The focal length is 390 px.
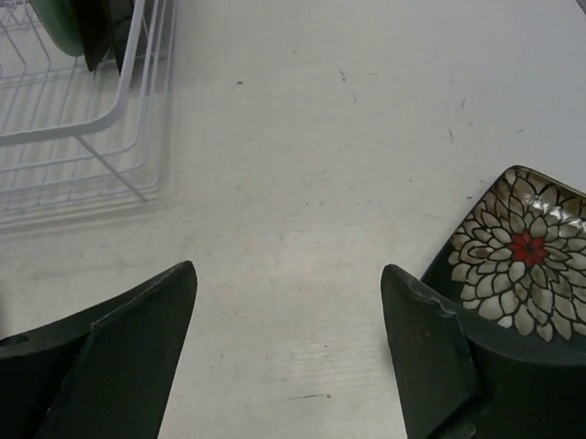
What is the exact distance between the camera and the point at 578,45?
0.404 meters

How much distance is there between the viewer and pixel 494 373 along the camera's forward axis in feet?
0.215

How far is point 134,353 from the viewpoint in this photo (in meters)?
0.097

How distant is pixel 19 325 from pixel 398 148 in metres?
0.366

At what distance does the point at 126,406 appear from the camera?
0.093m

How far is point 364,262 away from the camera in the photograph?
0.319 meters

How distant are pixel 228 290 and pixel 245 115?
0.617ft

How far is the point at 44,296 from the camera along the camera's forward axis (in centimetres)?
34.0

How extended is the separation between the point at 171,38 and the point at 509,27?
15.34 inches

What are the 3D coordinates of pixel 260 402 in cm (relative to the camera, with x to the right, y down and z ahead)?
(-2.3, 13.1, 27.8)

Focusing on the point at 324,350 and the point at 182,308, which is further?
the point at 324,350

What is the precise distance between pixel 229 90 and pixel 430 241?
0.873 feet

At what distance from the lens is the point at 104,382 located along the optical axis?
8.2 centimetres

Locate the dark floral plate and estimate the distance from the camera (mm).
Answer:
(530, 249), 296 mm

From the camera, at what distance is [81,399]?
7.3 centimetres

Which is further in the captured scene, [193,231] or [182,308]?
[193,231]

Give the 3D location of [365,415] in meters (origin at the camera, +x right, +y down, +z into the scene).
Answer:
(0.050, 0.135, 0.265)

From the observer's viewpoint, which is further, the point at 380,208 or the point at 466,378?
the point at 380,208
